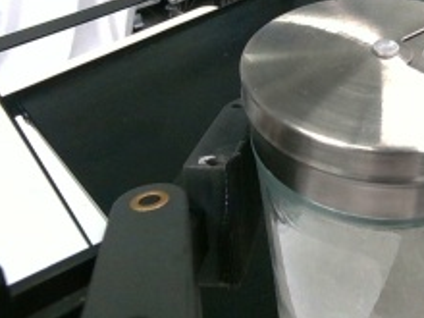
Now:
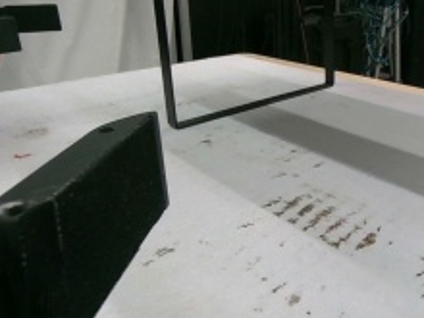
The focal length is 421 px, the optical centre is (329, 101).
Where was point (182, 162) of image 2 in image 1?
out of view
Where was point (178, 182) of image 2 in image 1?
out of view
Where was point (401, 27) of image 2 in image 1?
out of view
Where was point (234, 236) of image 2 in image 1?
out of view
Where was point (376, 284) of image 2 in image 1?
out of view
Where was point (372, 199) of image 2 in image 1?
out of view
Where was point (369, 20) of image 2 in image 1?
out of view
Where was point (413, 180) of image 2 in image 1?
out of view
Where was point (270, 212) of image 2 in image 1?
out of view
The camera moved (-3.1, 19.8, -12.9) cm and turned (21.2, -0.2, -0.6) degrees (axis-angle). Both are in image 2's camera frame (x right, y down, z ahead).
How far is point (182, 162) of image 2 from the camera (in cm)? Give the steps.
Same point in image 1: out of view, so can't triangulate
Depth by eye ≈ 30.9 cm
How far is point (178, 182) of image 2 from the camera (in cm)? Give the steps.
Same point in image 1: out of view, so can't triangulate
Depth by eye ≈ 28.1 cm
